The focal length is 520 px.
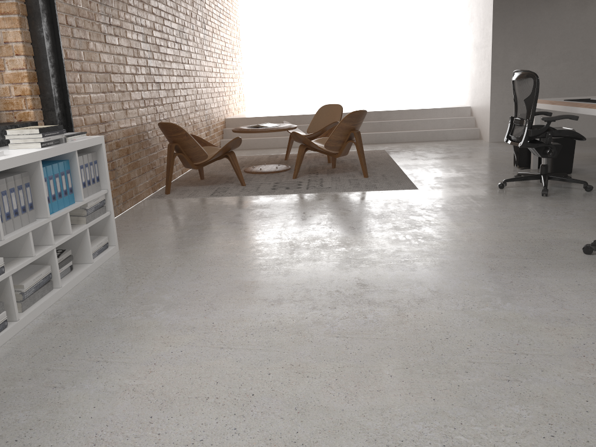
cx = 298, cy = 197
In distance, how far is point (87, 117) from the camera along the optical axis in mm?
4054

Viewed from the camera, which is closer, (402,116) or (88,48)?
(88,48)

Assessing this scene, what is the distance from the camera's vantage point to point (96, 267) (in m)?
3.22

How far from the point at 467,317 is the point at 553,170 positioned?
368cm

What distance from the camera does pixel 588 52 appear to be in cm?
785

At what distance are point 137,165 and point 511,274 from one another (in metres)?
3.62

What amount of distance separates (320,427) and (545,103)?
4761 mm

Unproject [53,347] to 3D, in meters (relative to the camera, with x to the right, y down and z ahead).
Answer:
(-1.07, 0.65, 2.25)

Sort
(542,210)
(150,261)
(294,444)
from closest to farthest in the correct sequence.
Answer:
1. (294,444)
2. (150,261)
3. (542,210)

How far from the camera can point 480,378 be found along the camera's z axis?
6.08 ft

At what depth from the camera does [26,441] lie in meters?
1.64

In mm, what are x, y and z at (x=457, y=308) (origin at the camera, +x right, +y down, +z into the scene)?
(749, 522, 2415)

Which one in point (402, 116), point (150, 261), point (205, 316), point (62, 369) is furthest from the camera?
point (402, 116)

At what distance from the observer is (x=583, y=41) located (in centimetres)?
782

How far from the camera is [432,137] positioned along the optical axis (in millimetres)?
8782

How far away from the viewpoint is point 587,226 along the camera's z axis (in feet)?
11.7

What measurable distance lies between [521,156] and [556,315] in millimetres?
3904

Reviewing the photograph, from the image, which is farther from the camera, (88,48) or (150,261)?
(88,48)

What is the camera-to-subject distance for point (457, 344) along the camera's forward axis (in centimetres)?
209

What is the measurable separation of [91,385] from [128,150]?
10.6 feet

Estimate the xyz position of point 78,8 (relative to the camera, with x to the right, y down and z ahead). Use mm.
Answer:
(-1694, -1461, 3985)

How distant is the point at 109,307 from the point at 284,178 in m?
3.49

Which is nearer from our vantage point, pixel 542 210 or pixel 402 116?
pixel 542 210
